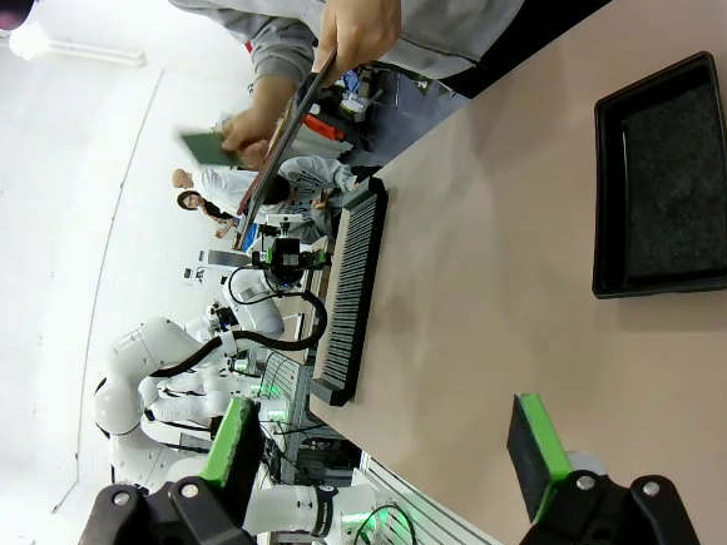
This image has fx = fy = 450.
Seen from the camera, of the spot at pixel (463, 256) and the spot at pixel (545, 167) the further one is the spot at pixel (463, 256).
Out of the spot at pixel (108, 303) and the spot at pixel (413, 389), the one further from the camera is the spot at pixel (108, 303).
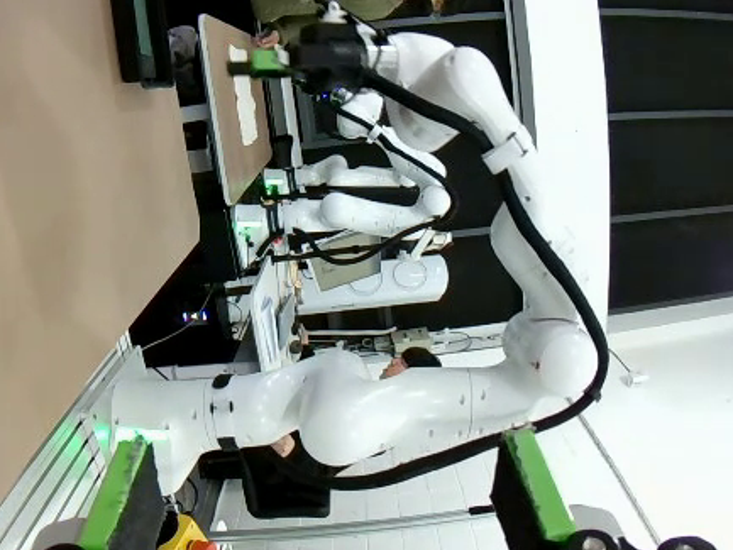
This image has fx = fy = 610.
Seen from the camera, of the spot at pixel (520, 93) and the tray at (137, 14) the further one is the spot at pixel (520, 93).
Out of the spot at pixel (373, 56) and the spot at pixel (220, 146), the one further from the camera is the spot at pixel (220, 146).
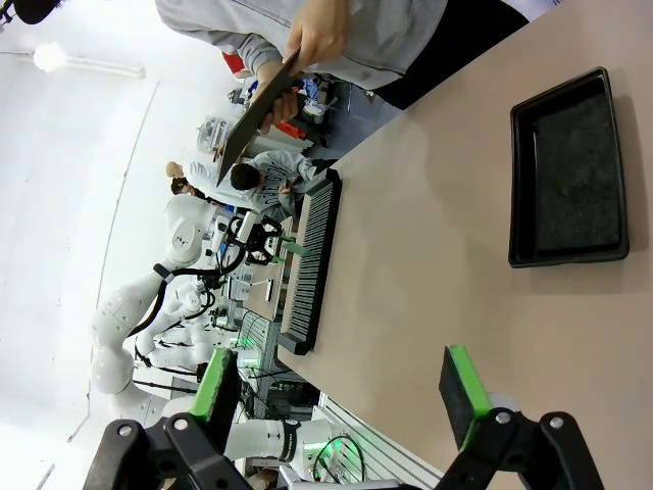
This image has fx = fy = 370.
Seen from the camera, of the shallow black tray at (566, 173) and the spot at pixel (308, 409) the further one is the spot at pixel (308, 409).
Out of the spot at pixel (400, 425) and the spot at pixel (67, 342), the one further from the camera is the spot at pixel (67, 342).
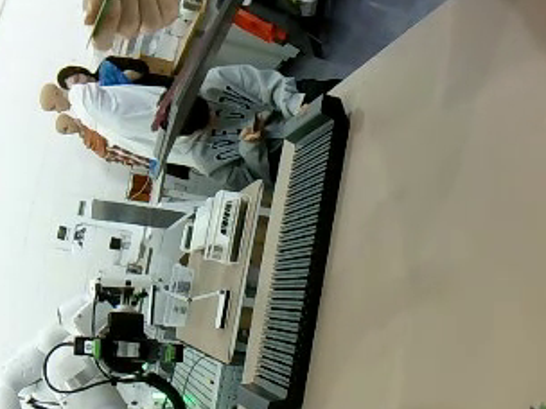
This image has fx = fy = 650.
Seen from the camera, of the spot at pixel (248, 121) and the table at (501, 250) the further one is the spot at pixel (248, 121).
Out of the spot at pixel (15, 153) and the spot at pixel (397, 198), the one further from the camera is the spot at pixel (15, 153).
